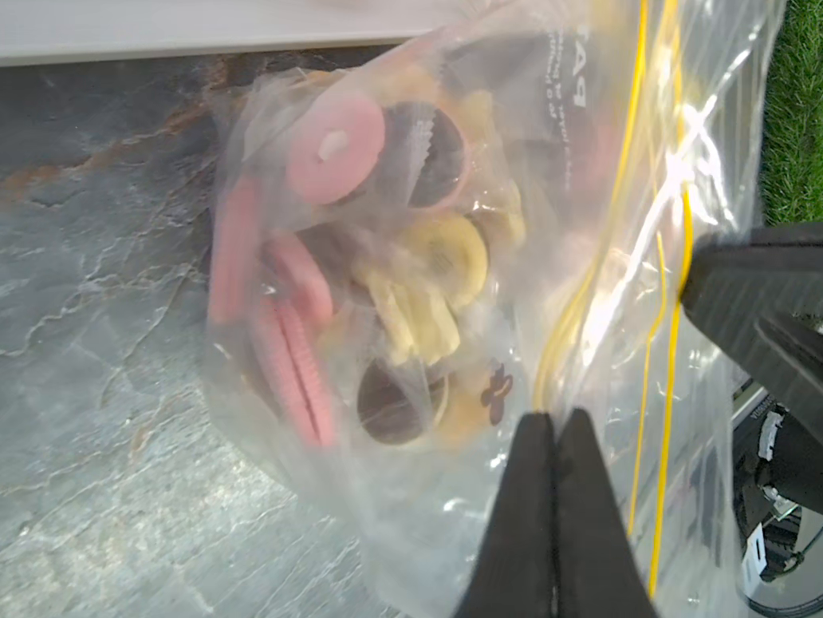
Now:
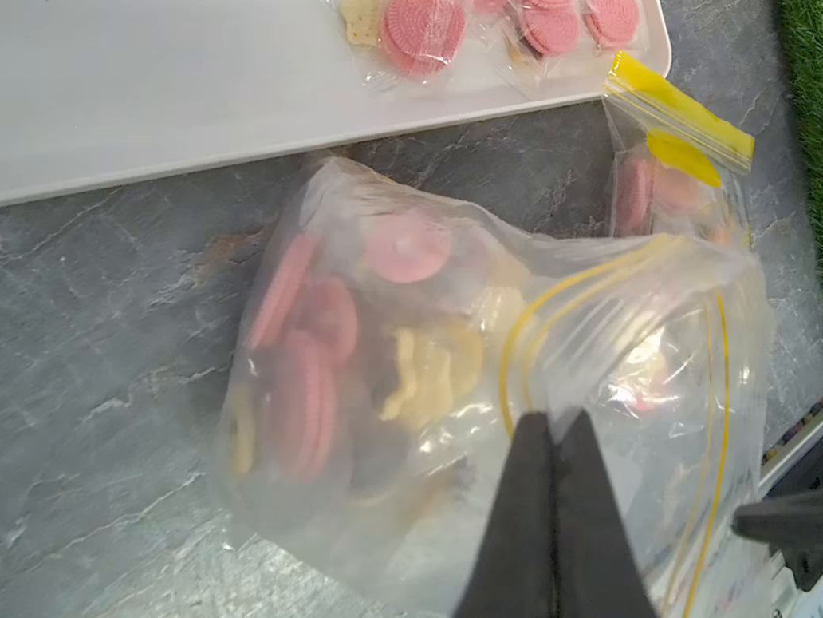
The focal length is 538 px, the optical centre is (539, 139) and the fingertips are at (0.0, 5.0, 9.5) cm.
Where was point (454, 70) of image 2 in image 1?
out of view
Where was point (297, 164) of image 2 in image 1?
[148, 73]
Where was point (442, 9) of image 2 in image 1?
out of view
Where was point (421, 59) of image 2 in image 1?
out of view
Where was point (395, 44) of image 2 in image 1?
out of view
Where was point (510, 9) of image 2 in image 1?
out of view
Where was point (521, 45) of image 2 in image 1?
out of view
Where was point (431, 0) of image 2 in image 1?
out of view
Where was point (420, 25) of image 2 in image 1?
out of view
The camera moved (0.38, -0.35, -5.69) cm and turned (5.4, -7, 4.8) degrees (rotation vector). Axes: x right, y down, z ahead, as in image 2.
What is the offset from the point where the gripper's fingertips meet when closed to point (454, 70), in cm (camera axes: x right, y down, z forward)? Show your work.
In image 1: out of view, so can't triangulate
Estimated depth ≈ 31.2 cm
Right of the camera ≈ -4.9 cm
Down from the camera ≈ -3.7 cm
From the fingertips = (right, down, depth) - fingertips = (-4.9, -3.7, 31.2) - (0.0, 5.0, 9.5) = (-4.9, -8.7, 21.7) cm
Is that point where the fingertips would close? no
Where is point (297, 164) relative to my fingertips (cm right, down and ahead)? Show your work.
In image 1: (148, 73)
Lens distortion: small
With the camera's turn undone = (148, 73) rotated by (-5.4, 7, -4.8) degrees = (240, 155)
Shift in x = 240 - 297 = -57 px
Pixels from centre = 240 - 539 = -299 px
Depth = (focal length * move right - pixels from centre * move ahead) / shift = (538 * 0.38 - (-299) * (-5.69)) / (-57) = (204.44 - 1701.31) / (-57) = -1496.87 / (-57) = 26.3 cm
Right of the camera = (x - centre x) * depth / focal length = (297 - 539) * 26.3 / 538 = -11.8 cm
Down from the camera = (y - centre y) * depth / focal length = (164 - 139) * 26.3 / 538 = 1.2 cm
From the fingertips = (right, down, depth) - fingertips = (-11.8, 1.2, 26.3) - (0.0, 5.0, 9.5) = (-11.8, -3.8, 16.8) cm
Is that point where the fingertips would close? no
